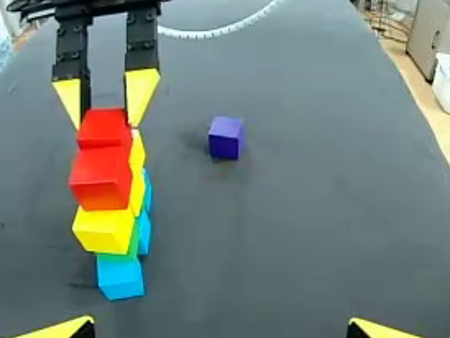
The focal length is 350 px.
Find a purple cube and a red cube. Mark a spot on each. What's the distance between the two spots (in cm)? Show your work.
Purple cube: at (227, 132), depth ≈ 33.9 cm
Red cube: at (99, 181), depth ≈ 19.2 cm
Offset across the image ≈ 9.5 cm
Depth offset = 33.9 - 19.2 = 14.7 cm
Straight-line distance = √(offset across the image² + depth offset²) = √(9.5² + 14.7²) = 17.5 cm
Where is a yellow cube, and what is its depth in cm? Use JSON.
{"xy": [102, 230], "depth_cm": 20.6}
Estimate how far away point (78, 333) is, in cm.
8.9
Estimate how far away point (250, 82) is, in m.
0.44
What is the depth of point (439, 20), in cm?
146.0
